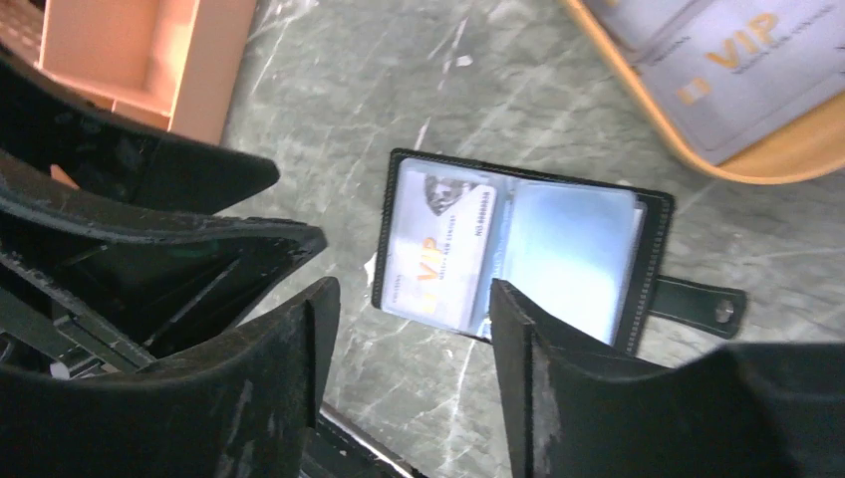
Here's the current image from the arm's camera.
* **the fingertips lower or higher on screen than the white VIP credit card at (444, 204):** lower
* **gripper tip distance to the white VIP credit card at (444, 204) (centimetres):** 10.6
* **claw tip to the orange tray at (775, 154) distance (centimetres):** 16.8
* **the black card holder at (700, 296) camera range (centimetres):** 20.6
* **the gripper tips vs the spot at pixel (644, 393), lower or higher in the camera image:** higher
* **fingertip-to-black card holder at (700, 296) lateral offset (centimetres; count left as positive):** -13.5
